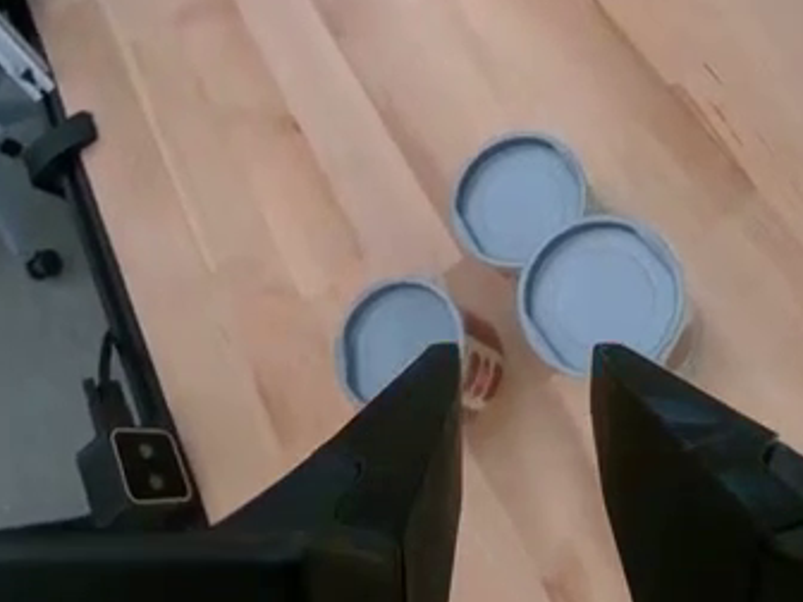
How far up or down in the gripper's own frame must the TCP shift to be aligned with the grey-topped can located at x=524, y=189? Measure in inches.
down by 1.8
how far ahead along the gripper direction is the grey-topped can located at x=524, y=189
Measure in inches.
9.6
